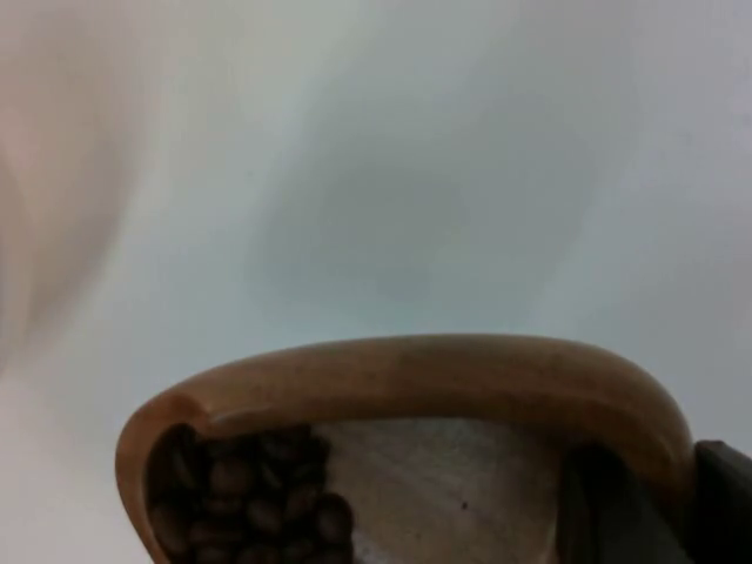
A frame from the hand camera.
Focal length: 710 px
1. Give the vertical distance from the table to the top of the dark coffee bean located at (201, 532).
12.2 cm
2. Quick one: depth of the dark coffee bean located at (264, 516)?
13.2 cm
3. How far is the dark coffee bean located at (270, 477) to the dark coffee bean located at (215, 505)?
1.1 cm
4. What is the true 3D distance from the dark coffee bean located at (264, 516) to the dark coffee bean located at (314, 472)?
1.2 cm
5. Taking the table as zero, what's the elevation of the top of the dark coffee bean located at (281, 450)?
11.9 cm
